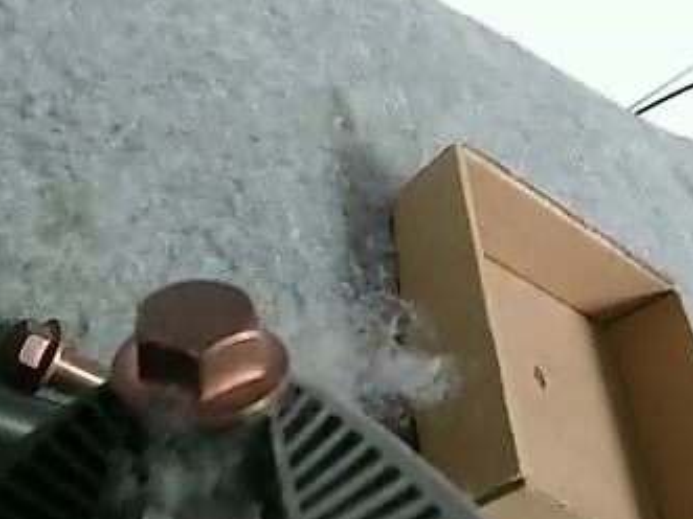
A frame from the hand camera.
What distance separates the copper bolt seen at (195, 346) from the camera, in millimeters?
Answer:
The copper bolt seen at (195, 346) lies at roughly 102 millimeters from the camera.
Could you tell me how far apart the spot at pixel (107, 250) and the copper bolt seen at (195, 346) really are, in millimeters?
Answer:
distance from the spot at pixel (107, 250) to the copper bolt seen at (195, 346) is roughly 178 millimeters
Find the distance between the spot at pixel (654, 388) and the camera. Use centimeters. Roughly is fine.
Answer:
Looking through the camera, the spot at pixel (654, 388) is about 44 centimeters away.
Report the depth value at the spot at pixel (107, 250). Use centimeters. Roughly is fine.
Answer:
In camera coordinates, the spot at pixel (107, 250) has a depth of 27 centimeters.
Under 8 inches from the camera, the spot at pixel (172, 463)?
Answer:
yes
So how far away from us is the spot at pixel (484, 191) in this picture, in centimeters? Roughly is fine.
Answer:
From the viewpoint of this photo, the spot at pixel (484, 191) is 40 centimeters away.
